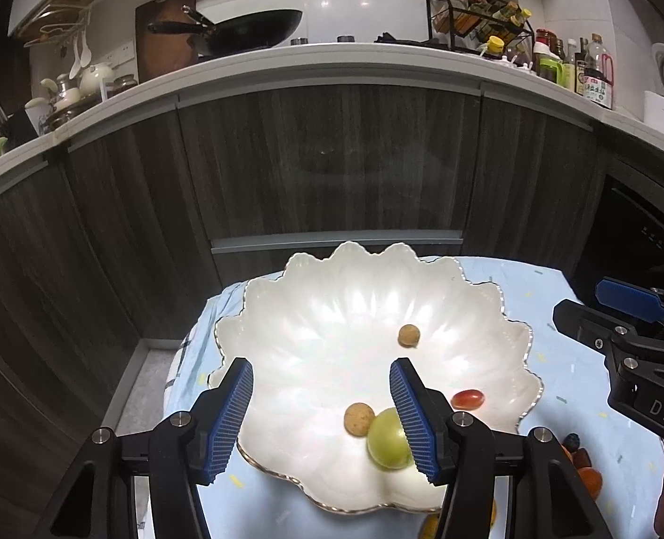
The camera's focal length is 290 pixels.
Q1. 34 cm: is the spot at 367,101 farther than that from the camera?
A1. yes

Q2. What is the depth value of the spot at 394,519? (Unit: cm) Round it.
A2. Roughly 16 cm.

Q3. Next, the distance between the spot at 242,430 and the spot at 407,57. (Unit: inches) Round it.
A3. Best guess: 22 in.

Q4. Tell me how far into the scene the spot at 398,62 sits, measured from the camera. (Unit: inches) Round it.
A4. Looks like 16 in.

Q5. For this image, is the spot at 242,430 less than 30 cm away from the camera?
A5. yes

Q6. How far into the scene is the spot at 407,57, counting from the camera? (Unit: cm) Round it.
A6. Looks like 39 cm.

